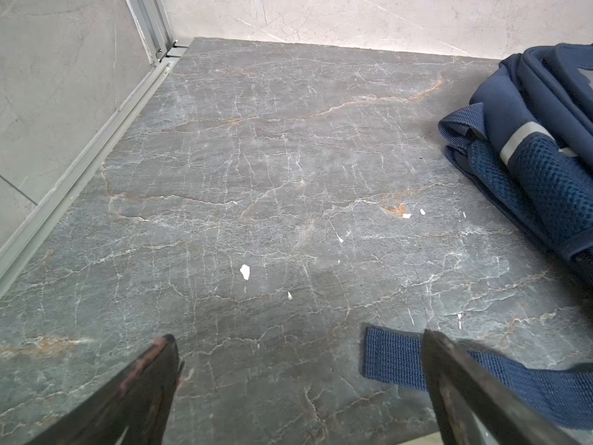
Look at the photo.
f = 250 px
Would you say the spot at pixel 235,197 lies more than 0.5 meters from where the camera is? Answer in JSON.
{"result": false}
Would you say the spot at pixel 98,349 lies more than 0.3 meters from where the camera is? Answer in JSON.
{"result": false}
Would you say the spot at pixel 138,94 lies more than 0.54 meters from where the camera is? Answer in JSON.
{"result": false}
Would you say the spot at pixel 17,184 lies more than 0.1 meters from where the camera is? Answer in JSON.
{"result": true}
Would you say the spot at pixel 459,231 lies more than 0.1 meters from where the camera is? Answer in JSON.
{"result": true}
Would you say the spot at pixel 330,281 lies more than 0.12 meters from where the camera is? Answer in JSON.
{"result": true}
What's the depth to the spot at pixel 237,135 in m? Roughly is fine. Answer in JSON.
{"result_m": 0.25}
